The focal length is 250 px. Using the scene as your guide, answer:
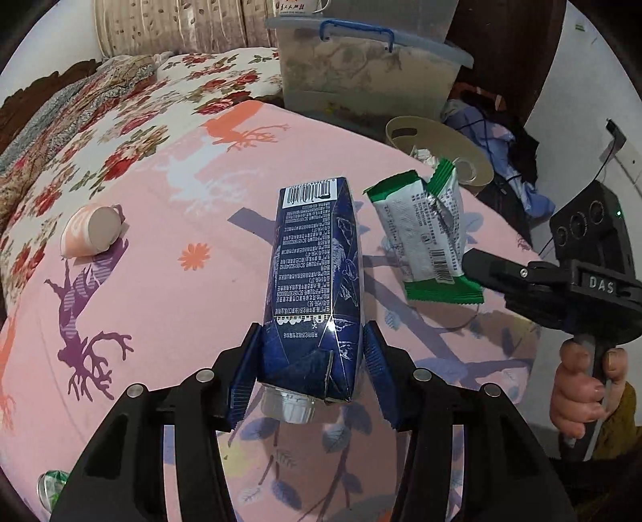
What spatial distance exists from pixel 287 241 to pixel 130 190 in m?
0.316

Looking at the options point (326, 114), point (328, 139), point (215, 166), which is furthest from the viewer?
point (326, 114)

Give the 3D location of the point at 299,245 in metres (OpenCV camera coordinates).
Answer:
(-0.008, -0.012, 0.125)

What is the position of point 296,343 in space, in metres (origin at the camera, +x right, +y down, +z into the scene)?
(-0.008, 0.031, 0.102)

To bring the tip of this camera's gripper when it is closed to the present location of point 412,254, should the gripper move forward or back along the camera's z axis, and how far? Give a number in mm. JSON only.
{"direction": "forward", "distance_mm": 24}

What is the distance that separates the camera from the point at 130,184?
0.284 m

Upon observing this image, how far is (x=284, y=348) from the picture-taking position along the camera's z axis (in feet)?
0.335

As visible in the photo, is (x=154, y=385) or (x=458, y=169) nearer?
(x=154, y=385)

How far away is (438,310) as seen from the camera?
0.637ft

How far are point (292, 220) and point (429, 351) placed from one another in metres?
0.147

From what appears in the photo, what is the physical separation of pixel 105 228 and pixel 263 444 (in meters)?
0.270

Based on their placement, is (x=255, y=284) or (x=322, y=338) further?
(x=255, y=284)

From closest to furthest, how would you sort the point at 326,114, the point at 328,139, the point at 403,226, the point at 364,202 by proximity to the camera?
the point at 403,226, the point at 364,202, the point at 328,139, the point at 326,114

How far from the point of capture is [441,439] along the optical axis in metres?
0.046

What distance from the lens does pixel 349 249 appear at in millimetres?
121

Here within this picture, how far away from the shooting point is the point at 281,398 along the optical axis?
0.094 metres

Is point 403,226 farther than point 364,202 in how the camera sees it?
No

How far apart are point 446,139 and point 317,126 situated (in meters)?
0.290

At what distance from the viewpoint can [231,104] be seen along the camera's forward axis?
0.535m

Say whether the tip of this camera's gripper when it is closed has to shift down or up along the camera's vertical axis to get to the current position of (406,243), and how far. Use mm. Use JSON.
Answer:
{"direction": "up", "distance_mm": 52}

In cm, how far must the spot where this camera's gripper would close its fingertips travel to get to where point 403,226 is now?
8.6

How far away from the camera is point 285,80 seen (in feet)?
1.598

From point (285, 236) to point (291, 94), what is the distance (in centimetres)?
58.7

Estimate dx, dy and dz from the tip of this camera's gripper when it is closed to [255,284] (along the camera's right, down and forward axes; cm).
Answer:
(-4.9, -2.3, 7.0)

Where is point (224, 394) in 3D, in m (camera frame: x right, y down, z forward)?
(-0.029, 0.040, 0.069)

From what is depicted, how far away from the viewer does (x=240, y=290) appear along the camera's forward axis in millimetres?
197

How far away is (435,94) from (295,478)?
0.648m
